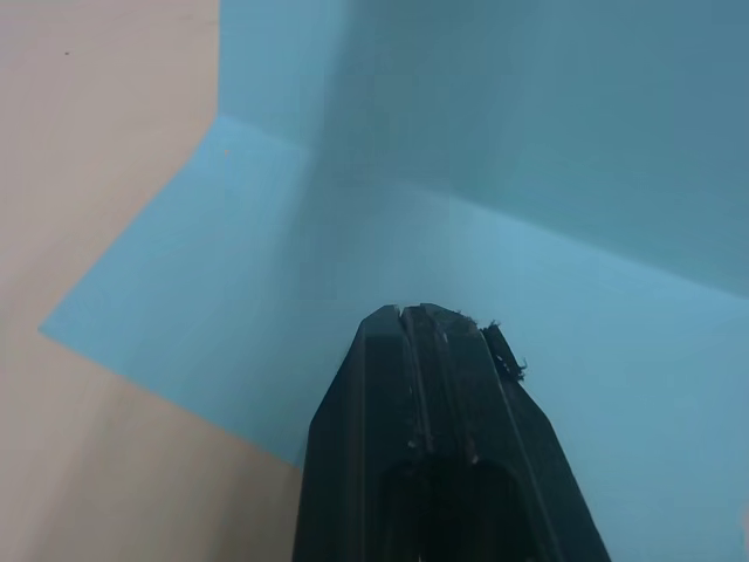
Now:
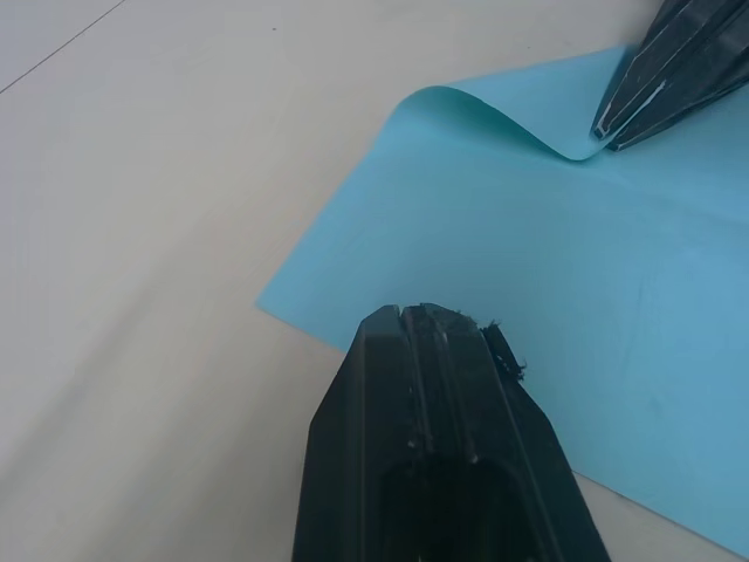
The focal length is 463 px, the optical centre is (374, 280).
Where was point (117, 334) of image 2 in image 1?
out of view
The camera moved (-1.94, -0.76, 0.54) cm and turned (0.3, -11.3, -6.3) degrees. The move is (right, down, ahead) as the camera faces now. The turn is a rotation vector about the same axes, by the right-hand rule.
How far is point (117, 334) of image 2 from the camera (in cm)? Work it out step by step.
Same point in image 1: out of view, so can't triangulate
Depth ≈ 12.6 cm
